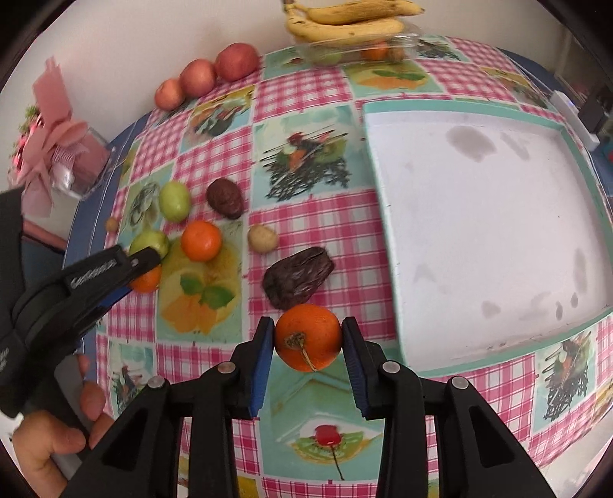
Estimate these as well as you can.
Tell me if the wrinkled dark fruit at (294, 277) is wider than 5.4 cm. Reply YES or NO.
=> NO.
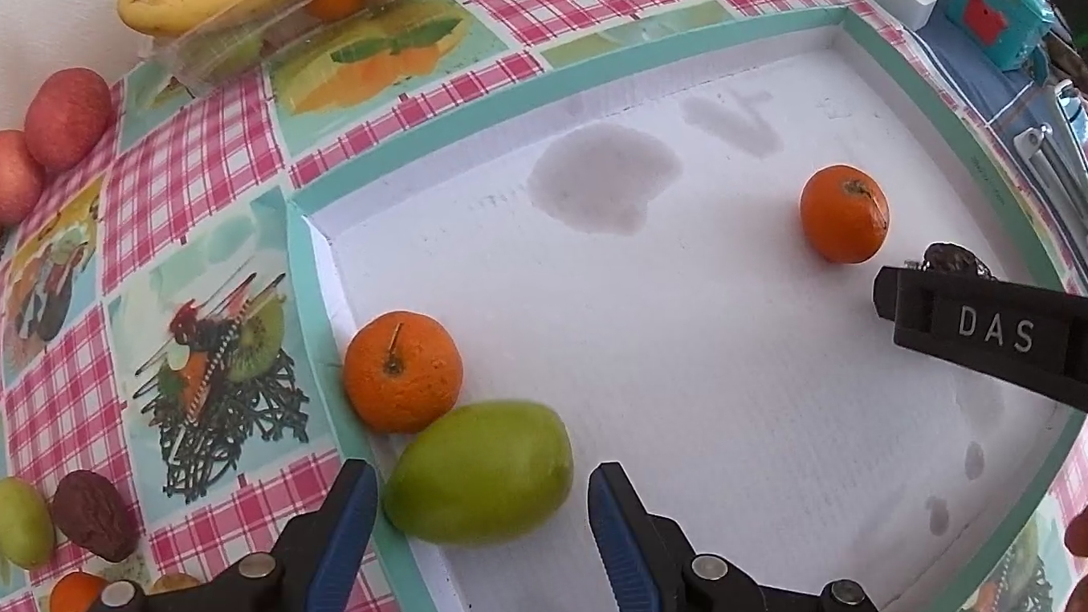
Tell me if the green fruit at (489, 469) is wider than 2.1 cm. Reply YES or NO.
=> YES.
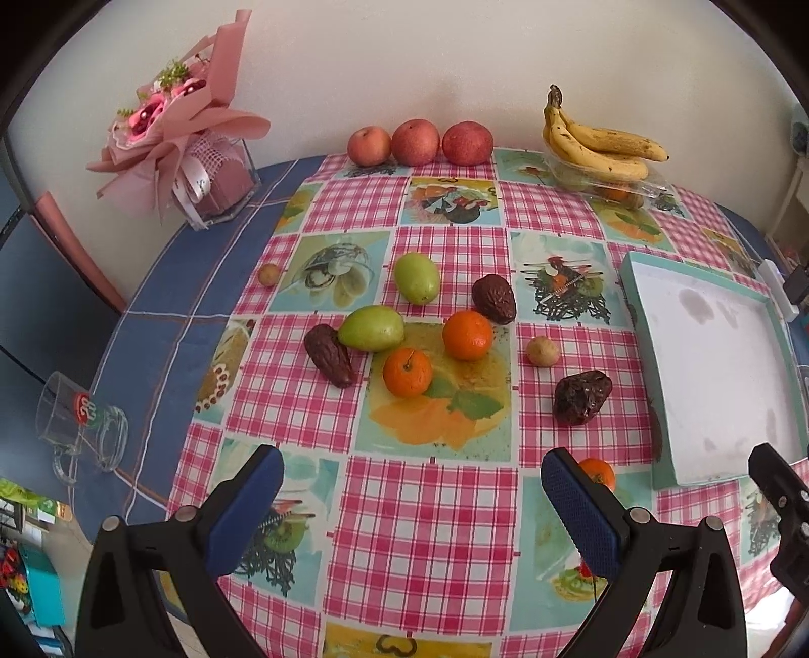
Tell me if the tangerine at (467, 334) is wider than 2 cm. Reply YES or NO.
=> YES.
